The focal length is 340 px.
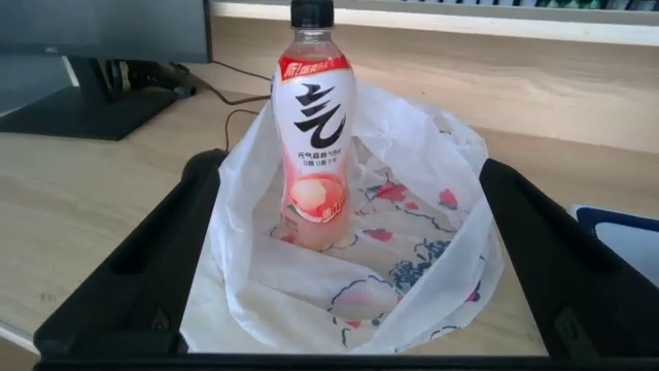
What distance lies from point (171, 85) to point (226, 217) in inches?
19.28

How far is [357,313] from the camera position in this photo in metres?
0.263

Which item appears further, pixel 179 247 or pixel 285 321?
pixel 285 321

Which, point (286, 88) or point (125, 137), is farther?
point (125, 137)

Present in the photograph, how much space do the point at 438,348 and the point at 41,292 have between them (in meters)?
0.325

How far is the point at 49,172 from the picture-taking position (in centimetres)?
43.9

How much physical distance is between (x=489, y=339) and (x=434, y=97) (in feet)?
1.302

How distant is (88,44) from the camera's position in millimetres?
513

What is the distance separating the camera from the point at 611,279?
7.3 cm

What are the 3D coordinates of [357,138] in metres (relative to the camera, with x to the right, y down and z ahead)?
(0.040, -0.060, 0.434)

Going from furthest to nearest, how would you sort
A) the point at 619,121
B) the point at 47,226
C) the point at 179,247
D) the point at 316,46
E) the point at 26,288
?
the point at 619,121 → the point at 47,226 → the point at 26,288 → the point at 316,46 → the point at 179,247

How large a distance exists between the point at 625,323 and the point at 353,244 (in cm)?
26.9

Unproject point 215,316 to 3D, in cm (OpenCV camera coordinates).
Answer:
(-7.8, 9.3, 24.1)

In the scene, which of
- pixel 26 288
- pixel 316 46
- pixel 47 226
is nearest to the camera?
pixel 316 46

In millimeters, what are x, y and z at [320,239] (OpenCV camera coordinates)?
(-5, 50, 316)

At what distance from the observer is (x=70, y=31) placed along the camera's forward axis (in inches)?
20.19

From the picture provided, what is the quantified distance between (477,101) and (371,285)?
0.383 metres

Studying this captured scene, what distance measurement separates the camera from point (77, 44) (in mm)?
517

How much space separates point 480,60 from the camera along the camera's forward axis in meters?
0.496

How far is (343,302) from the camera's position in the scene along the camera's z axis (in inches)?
10.71

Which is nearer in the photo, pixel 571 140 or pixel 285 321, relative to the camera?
pixel 285 321

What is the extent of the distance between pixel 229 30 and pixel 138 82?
0.225 metres

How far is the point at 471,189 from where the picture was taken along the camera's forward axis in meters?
0.344
